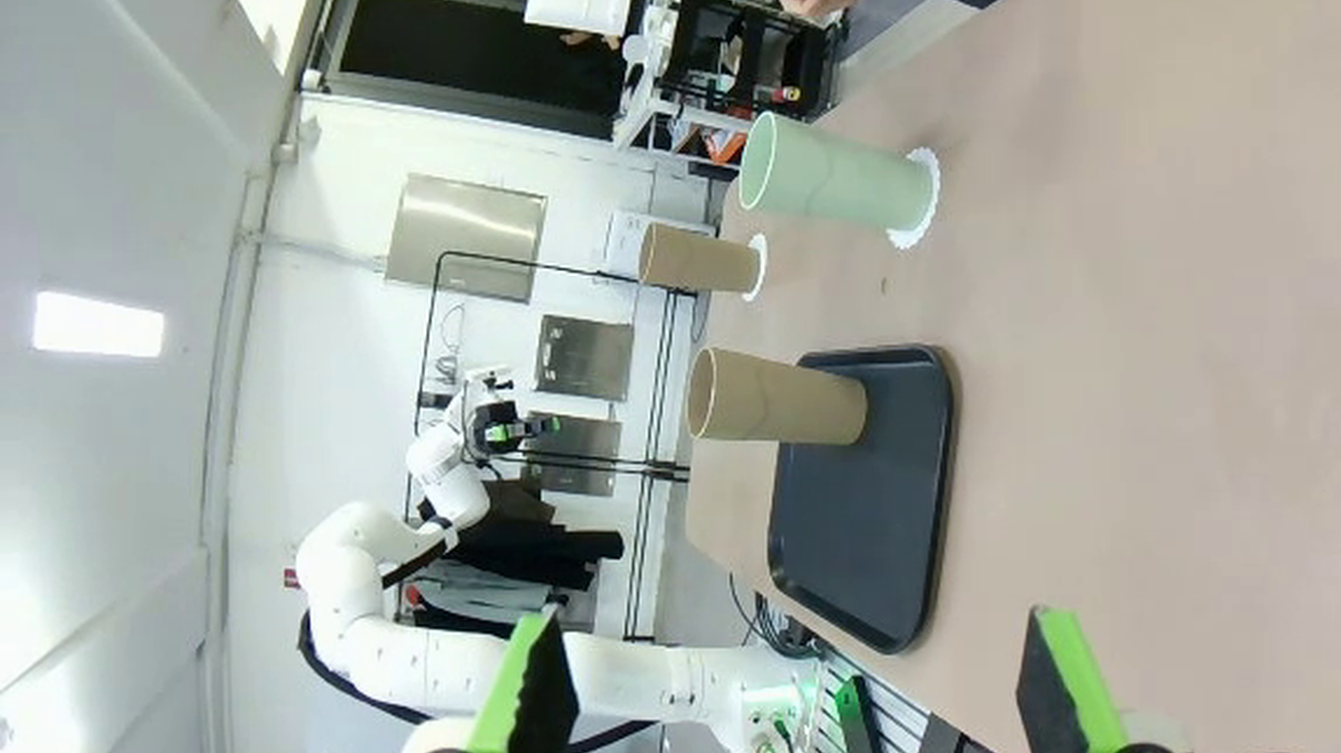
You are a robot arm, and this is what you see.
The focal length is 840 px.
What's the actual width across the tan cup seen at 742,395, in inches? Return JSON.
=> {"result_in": 2.7}
